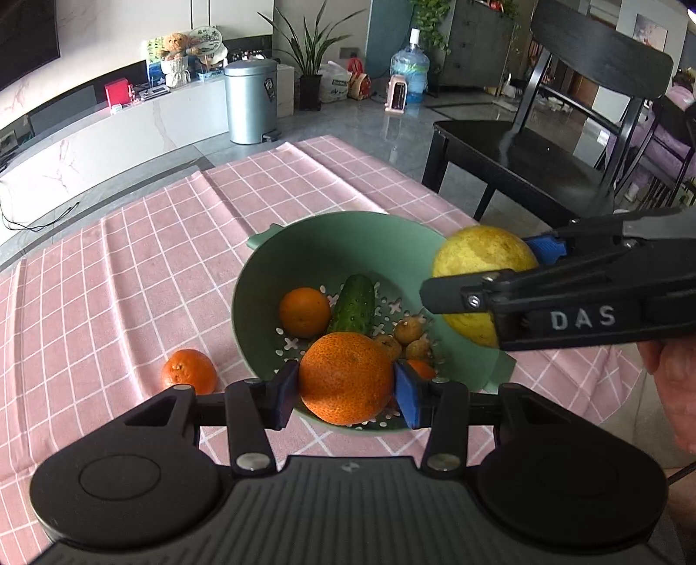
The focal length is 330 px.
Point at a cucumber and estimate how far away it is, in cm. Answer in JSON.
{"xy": [353, 310], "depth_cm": 27.1}
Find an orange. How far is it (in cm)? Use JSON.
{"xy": [346, 377], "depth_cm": 13.1}
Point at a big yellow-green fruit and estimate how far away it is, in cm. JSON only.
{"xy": [477, 248], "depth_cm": 15.5}
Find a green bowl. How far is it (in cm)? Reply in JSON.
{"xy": [317, 252], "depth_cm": 29.7}
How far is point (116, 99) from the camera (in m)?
1.051
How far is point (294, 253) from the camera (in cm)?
28.1
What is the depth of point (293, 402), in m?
0.123
